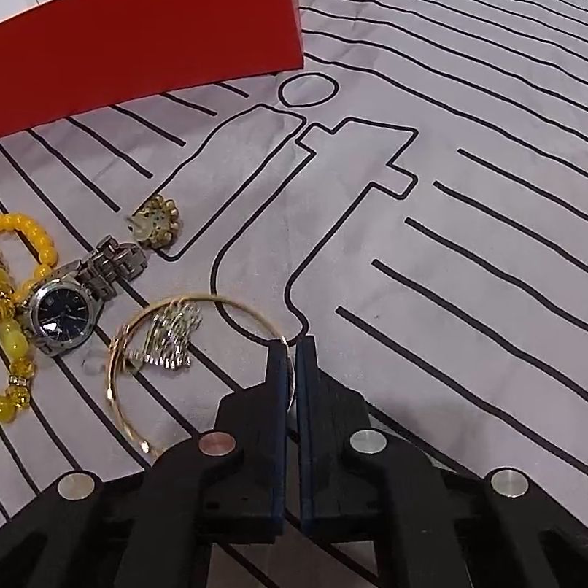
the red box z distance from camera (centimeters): 16.5
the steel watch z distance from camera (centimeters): 14.0
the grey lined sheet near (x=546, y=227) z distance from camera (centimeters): 13.5
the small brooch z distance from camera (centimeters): 15.7
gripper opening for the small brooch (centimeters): 1.9
